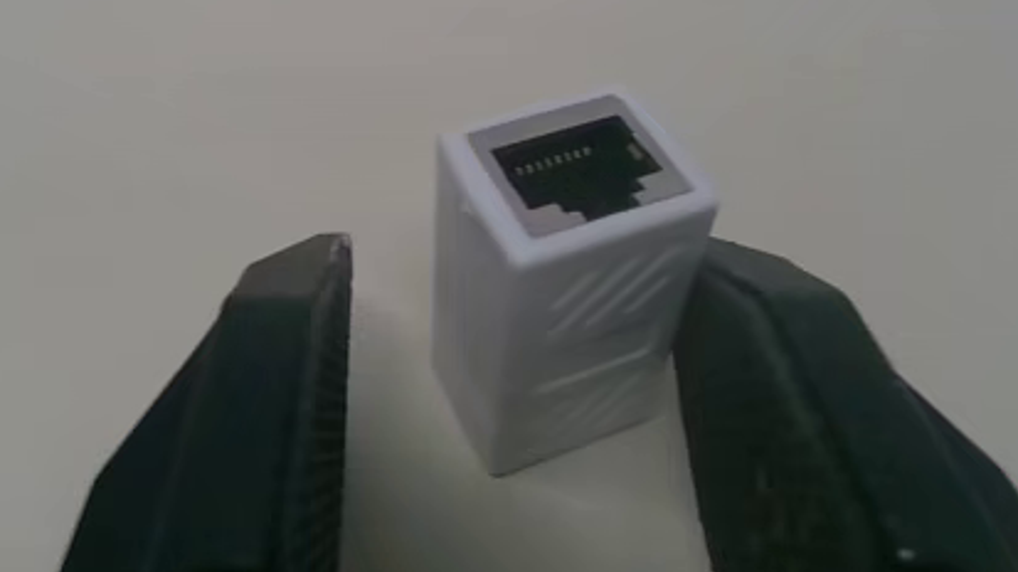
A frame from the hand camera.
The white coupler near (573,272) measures 0.024 m across.
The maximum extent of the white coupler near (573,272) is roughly 0.034 m.
